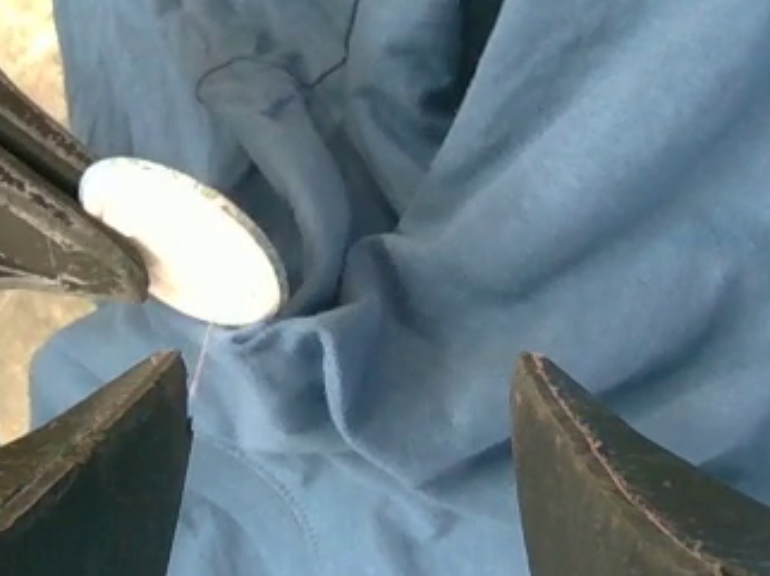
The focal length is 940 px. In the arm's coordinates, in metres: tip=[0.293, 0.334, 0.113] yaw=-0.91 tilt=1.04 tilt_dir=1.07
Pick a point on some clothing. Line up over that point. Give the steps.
Clothing: pixel (713, 96)
Spot straight below the gripper: (586, 349)
Offset right in the picture ≈ 0.037 m
Offset up in the picture ≈ 0.054 m
Picture right, in the arm's axes = (cos(yaw), sin(yaw)) = (cos(-0.91), sin(-0.91)) = (0.614, -0.790)
Picture up, in the arm's axes = (-sin(yaw), cos(yaw)) = (0.790, 0.614)
Move = offset right × picture right + offset up × picture up = 0.037 × (0.614, -0.790) + 0.054 × (0.790, 0.614) = (0.065, 0.004) m
Target = tip + move = (0.293, 0.334) + (0.065, 0.004) = (0.358, 0.338) m
Length of the move = √(0.065² + 0.004²) = 0.065 m
Already lined up (within 0.02 m)? 0.065 ≥ 0.02, so no
